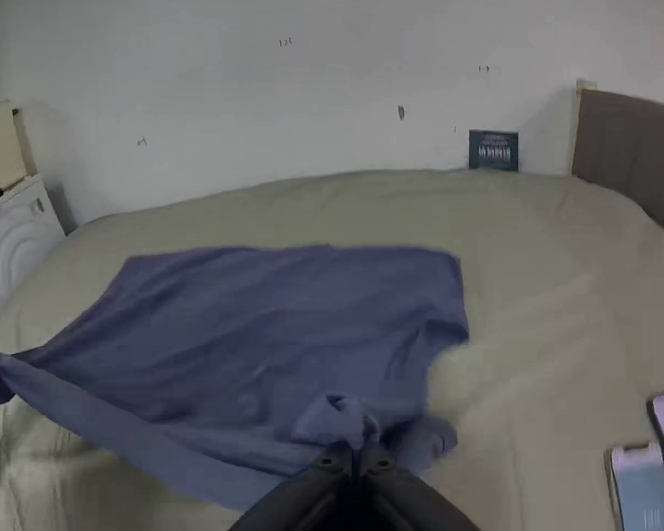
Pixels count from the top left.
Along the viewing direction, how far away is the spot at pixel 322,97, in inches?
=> 36.5
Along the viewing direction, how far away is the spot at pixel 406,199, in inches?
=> 27.0
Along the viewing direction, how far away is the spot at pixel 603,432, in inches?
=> 7.0
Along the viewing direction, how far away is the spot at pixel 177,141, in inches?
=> 41.4
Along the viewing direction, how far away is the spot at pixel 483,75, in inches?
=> 31.7
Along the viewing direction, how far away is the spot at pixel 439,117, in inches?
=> 35.7
